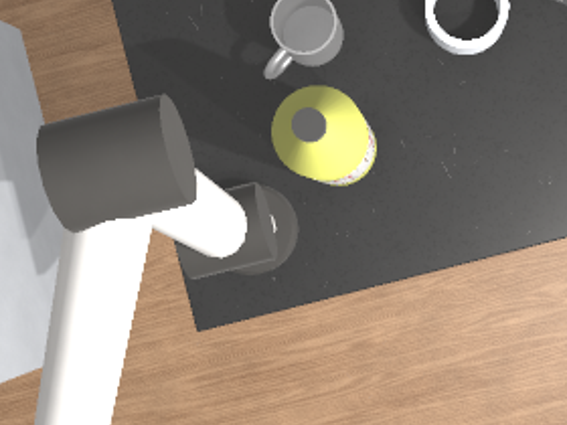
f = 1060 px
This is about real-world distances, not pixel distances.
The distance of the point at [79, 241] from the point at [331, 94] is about 0.32 meters.
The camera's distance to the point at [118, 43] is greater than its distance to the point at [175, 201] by 1.20 meters.
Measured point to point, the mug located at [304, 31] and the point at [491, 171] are 0.27 meters apart.
